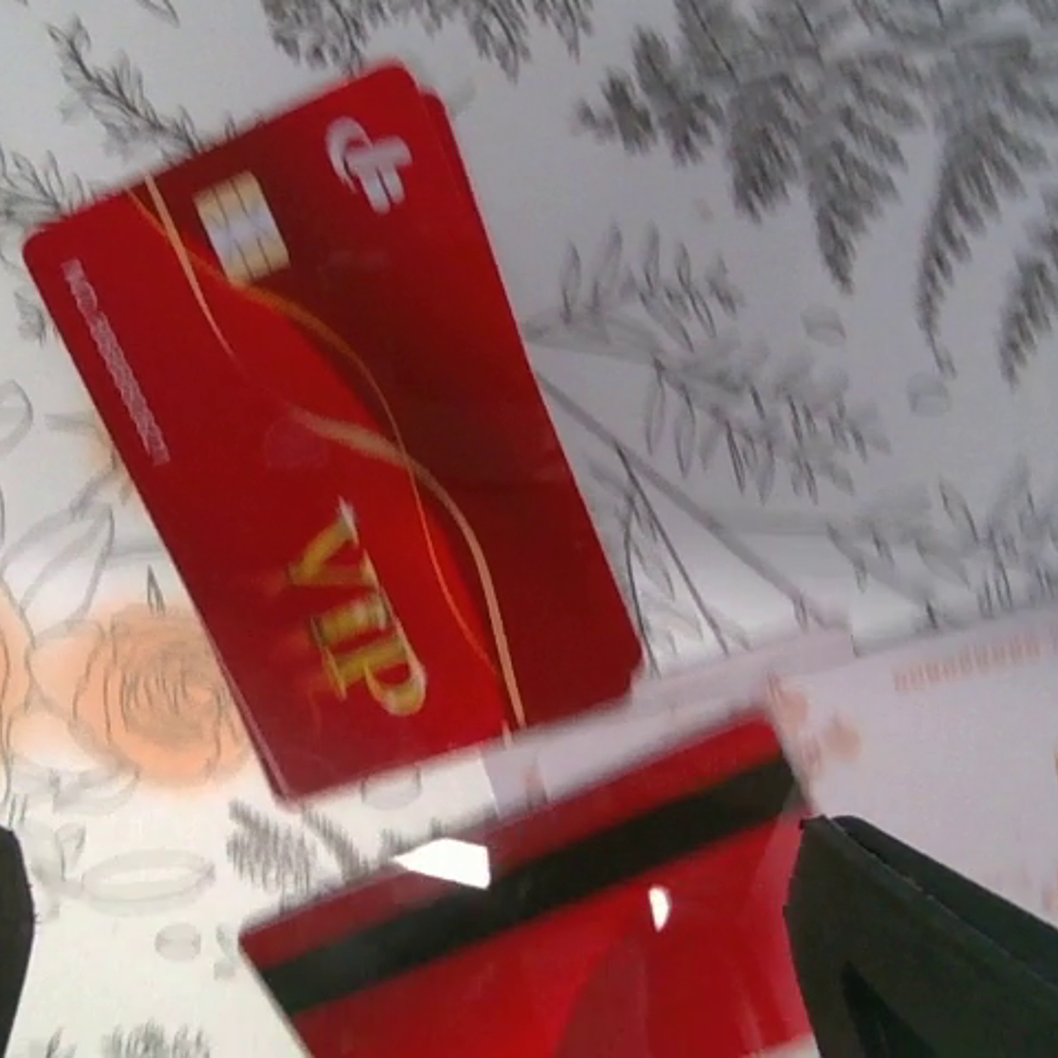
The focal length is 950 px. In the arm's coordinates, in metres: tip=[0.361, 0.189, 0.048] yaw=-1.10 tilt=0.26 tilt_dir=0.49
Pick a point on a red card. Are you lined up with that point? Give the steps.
Red card: at (274, 292)
Going straight down, the gripper lands at: (422, 726)
Offset right in the image ≈ -0.018 m
Offset up in the image ≈ 0.060 m
Image right, in the arm's axes = (cos(yaw), sin(yaw)) = (cos(-1.10), sin(-1.10)) = (0.454, -0.891)
Image up, in the arm's axes = (-sin(yaw), cos(yaw)) = (0.891, 0.454)
Move = offset right × image right + offset up × image up = -0.018 × (0.454, -0.891) + 0.060 × (0.891, 0.454) = (0.045, 0.043) m
New position = tip + move = (0.361, 0.189) + (0.045, 0.043) = (0.406, 0.232) m
Distance to move = √(0.045² + 0.043²) = 0.062 m
Lined up (within 0.02 m)? 0.062 ≥ 0.02, so no
